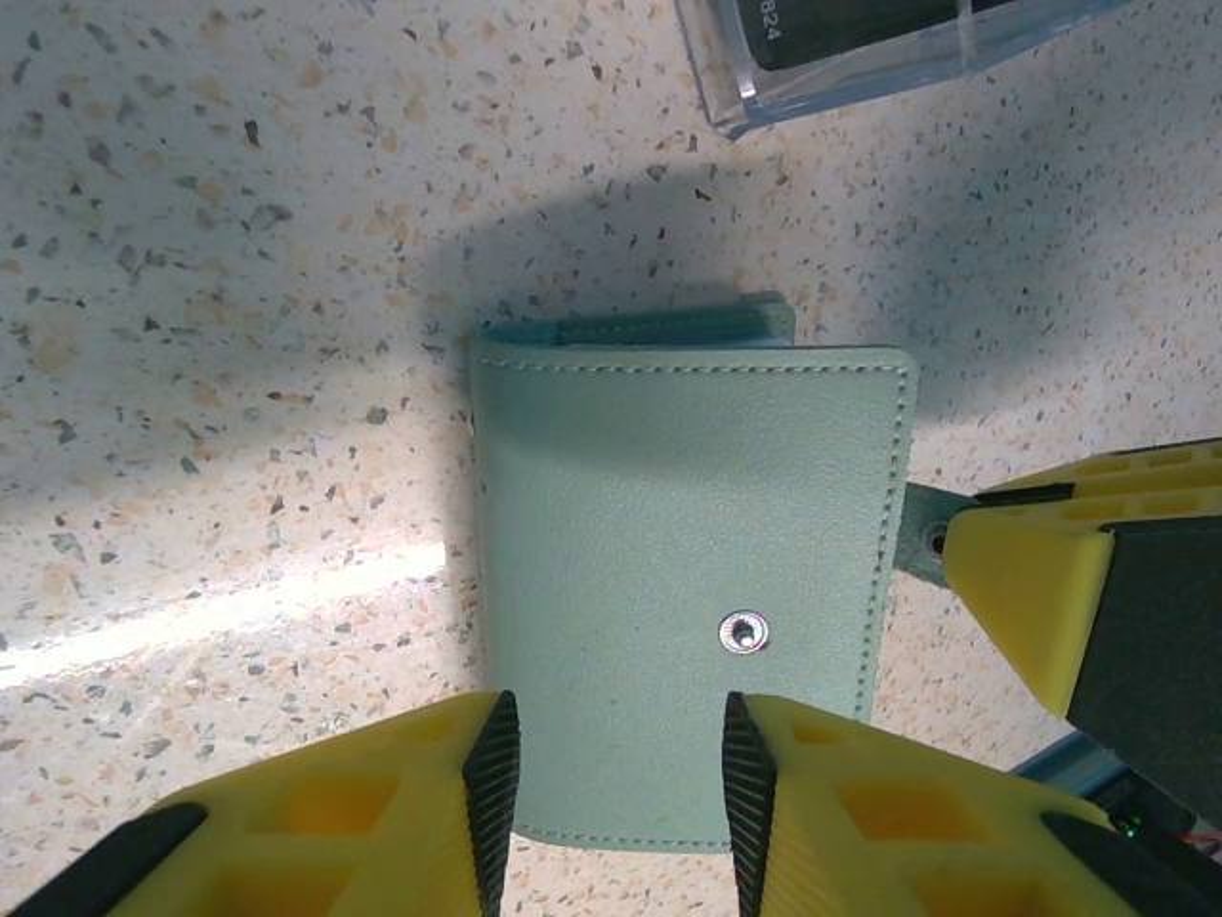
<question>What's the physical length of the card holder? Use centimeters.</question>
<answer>11.3 cm</answer>
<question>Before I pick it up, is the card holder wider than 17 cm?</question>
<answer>nope</answer>
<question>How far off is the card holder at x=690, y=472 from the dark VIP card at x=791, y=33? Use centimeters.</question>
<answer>8.0 cm</answer>
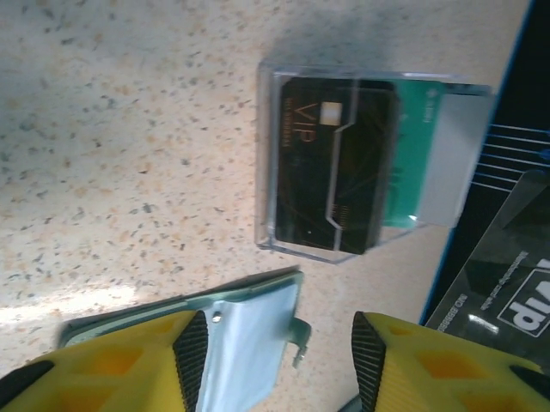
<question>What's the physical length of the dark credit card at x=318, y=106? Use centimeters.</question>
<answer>8.9 cm</answer>
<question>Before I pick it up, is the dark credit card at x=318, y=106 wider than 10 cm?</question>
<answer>nope</answer>
